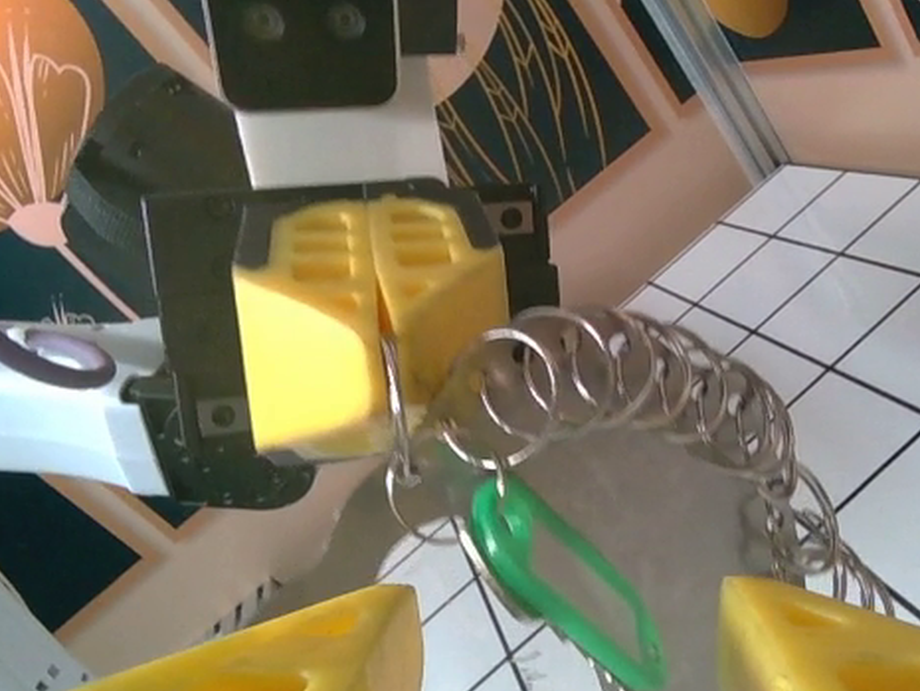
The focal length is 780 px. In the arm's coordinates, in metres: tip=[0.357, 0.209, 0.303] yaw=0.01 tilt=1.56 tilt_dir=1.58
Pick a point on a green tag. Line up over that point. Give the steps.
Green tag: at (533, 551)
Where the gripper would land: below the picture
Offset right in the picture ≈ -0.016 m
Offset up in the picture ≈ 0.034 m
Picture right, in the arm's axes = (cos(yaw), sin(yaw)) = (cos(0.01), sin(0.01)) = (1.000, 0.010)
Picture up, in the arm's axes = (-sin(yaw), cos(yaw)) = (-0.010, 1.000)
Move = offset right × picture right + offset up × picture up = -0.016 × (1.000, 0.010) + 0.034 × (-0.010, 1.000) = (-0.016, 0.034) m
Target = tip + move = (0.357, 0.209) + (-0.016, 0.034) = (0.341, 0.243) m
Length of the move = √((-0.016)² + 0.034²) = 0.038 m
Lined up before moving (within 0.02 m)? 0.038 ≥ 0.02, so no
